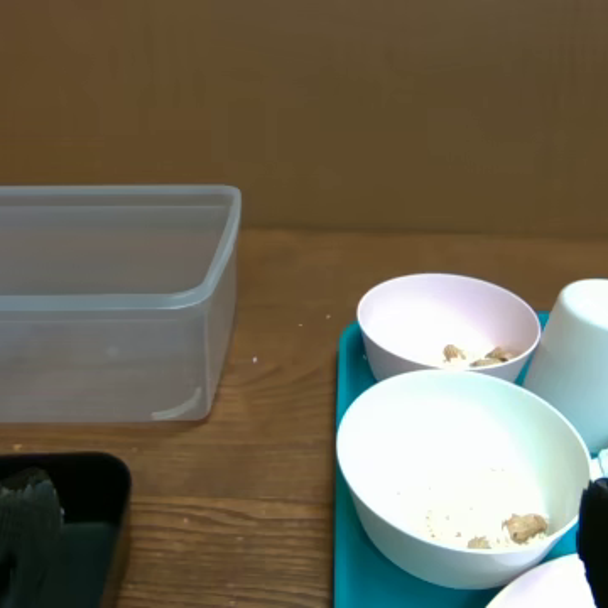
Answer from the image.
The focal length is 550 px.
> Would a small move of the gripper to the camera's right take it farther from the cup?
no
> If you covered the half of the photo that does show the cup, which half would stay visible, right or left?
left
